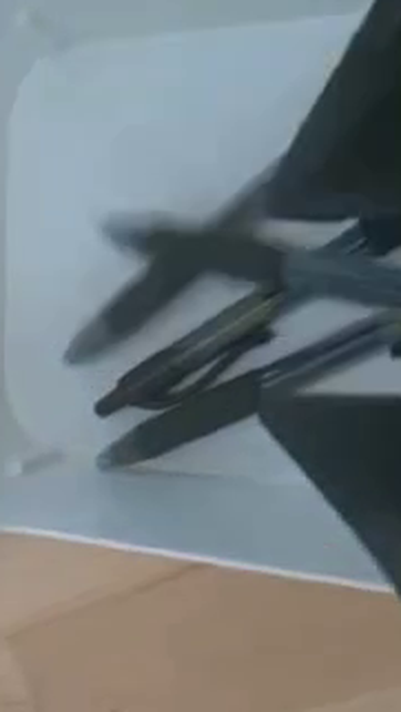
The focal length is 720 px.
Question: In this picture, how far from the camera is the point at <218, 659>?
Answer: 21.5 cm

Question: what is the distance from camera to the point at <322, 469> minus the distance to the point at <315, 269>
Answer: -10.9 cm

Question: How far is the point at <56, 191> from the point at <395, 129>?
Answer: 15.9 cm

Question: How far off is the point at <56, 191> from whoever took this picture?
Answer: 22.0 cm

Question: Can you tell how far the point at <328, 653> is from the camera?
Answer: 20.3 cm

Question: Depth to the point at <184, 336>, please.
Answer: 20.8 cm

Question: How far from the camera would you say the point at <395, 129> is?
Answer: 7.6 cm

